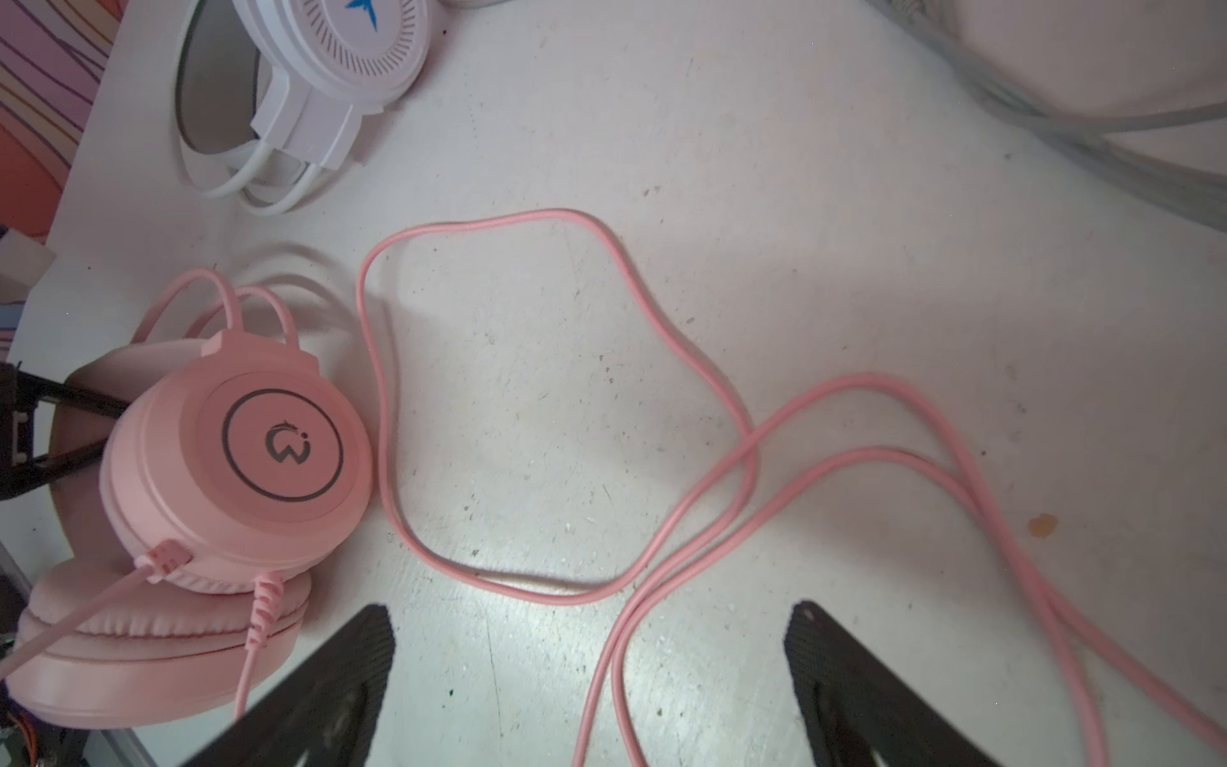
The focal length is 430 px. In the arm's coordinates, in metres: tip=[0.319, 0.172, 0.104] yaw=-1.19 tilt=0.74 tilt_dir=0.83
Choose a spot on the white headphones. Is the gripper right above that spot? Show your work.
White headphones: pixel (333, 60)
Going straight down, the gripper lands at: (664, 552)
Error right in the image ≈ -0.152 m
Error up in the image ≈ 0.223 m
Image right, in the arm's axes = (cos(yaw), sin(yaw)) = (cos(-1.19), sin(-1.19)) = (0.372, -0.928)
Image up, in the arm's axes = (-sin(yaw), cos(yaw)) = (0.928, 0.372)
Move = error right × image right + error up × image up = -0.152 × (0.372, -0.928) + 0.223 × (0.928, 0.372) = (0.150, 0.224) m
Target = tip + move = (0.319, 0.172) + (0.150, 0.224) = (0.469, 0.396) m
Distance to move = √(0.150² + 0.224²) = 0.270 m
Lined up (within 0.02 m)? 0.270 ≥ 0.02, so no
